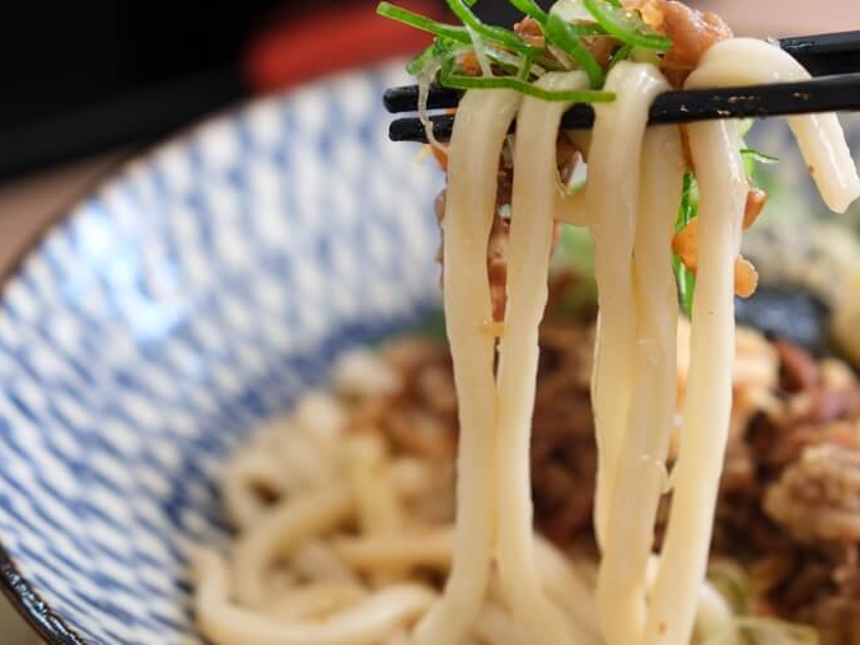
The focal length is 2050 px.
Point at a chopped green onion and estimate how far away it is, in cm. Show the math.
Location: (526, 89)
Endpoints: (442, 78), (613, 99)
Apparent size = sqrt((613 - 442)^2 + (99 - 78)^2) = 172 px
Real size ≈ 2.5 cm
Depth = focal length * real size / apparent size = 2050 * 2.5 / 172 = 29.8 cm
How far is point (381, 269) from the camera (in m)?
0.431
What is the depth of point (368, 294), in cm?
42.9
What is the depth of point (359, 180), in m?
0.434
